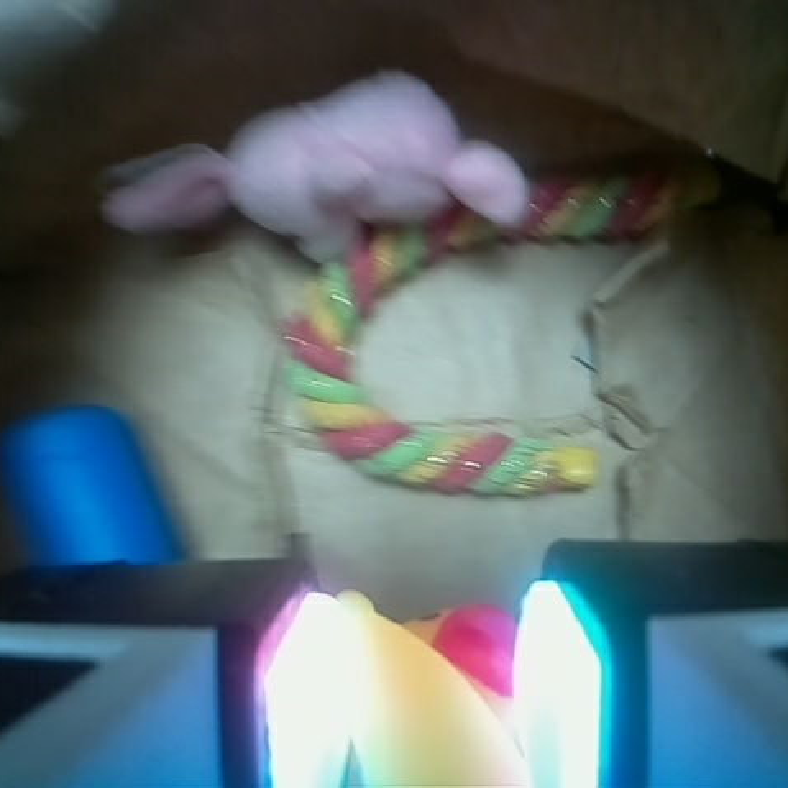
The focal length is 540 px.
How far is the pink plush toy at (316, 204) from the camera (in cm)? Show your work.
Actual span: about 4.2 cm
Edge pixels: (297, 105), (327, 260)
Span in pixels = sqrt((327 - 297)^2 + (260 - 105)^2) = 158 px
Depth = focal length * actual span / span in pixels = 540 * 4.2 / 158 = 14.4 cm
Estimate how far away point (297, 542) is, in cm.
16.6
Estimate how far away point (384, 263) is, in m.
0.17
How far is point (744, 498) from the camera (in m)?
0.17
